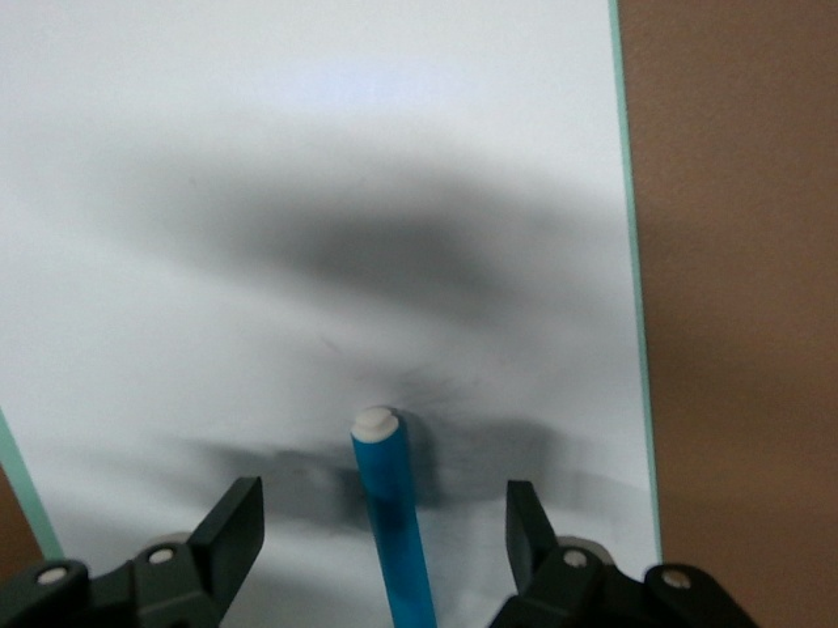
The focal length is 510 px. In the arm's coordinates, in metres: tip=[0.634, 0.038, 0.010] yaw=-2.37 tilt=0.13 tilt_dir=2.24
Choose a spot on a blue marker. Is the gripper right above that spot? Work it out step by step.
Blue marker: pixel (380, 441)
Where the gripper would land: (388, 500)
Gap right in the picture ≈ -0.002 m
Gap up in the picture ≈ 0.021 m
Picture right, in the arm's axes = (cos(yaw), sin(yaw)) = (cos(-2.37), sin(-2.37)) = (-0.717, -0.697)
Picture up, in the arm's axes = (-sin(yaw), cos(yaw)) = (0.697, -0.717)
Move = gap right × picture right + gap up × picture up = -0.002 × (-0.717, -0.697) + 0.021 × (0.697, -0.717) = (0.016, -0.014) m
Target = tip + move = (0.634, 0.038) + (0.016, -0.014) = (0.650, 0.024) m
Distance to move = √(0.016² + (-0.014)²) = 0.021 m
Lined up (within 0.02 m)? 0.021 ≥ 0.02, so no
